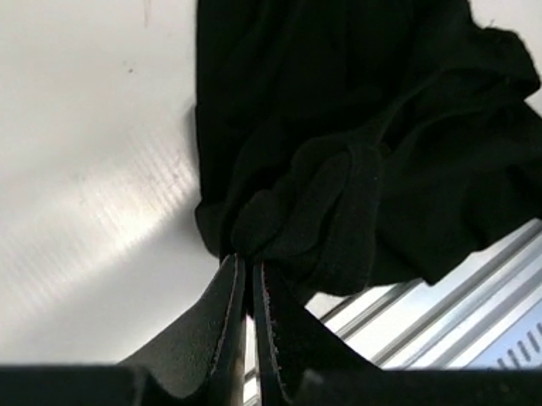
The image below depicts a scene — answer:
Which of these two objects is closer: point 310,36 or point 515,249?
point 310,36

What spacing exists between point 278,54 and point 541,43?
9.39 inches

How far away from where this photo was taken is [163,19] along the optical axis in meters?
0.355

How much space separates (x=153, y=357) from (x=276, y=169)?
266 mm

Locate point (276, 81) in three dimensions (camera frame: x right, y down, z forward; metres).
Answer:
(0.003, -0.079, 0.362)

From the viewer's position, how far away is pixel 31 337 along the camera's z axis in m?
0.315

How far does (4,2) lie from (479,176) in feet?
1.069

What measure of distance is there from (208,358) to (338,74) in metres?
0.322

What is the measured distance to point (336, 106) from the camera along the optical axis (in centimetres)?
35.7

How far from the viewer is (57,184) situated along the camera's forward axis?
32.6 cm

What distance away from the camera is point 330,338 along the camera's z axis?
89 mm

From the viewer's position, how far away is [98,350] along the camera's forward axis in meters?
0.326

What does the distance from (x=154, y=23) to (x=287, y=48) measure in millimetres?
87

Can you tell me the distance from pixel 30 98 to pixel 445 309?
311 mm

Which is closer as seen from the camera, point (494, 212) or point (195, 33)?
point (195, 33)

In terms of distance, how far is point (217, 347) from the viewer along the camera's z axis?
0.084m

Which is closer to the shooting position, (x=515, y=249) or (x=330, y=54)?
(x=330, y=54)

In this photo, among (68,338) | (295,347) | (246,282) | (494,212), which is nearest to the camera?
(295,347)

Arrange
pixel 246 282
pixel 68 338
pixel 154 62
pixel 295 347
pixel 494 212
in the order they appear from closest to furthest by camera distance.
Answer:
pixel 295 347
pixel 246 282
pixel 68 338
pixel 154 62
pixel 494 212

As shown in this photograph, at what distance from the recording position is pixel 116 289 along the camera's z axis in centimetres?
33.2

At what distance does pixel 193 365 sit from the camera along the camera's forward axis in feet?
0.249

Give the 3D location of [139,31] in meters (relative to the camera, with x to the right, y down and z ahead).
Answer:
(-0.084, -0.109, 0.350)

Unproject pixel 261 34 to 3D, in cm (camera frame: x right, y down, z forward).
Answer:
(-0.7, -11.0, 36.2)
